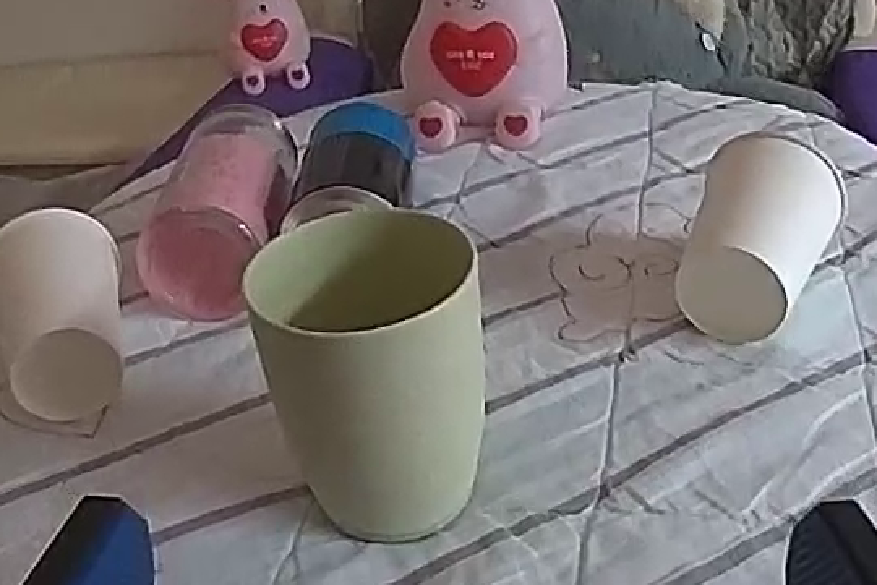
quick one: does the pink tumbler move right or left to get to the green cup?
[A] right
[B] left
[A] right
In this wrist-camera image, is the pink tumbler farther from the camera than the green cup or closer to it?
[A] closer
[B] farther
[B] farther
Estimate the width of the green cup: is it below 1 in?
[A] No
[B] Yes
[A] No
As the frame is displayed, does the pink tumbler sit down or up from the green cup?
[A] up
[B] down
[A] up
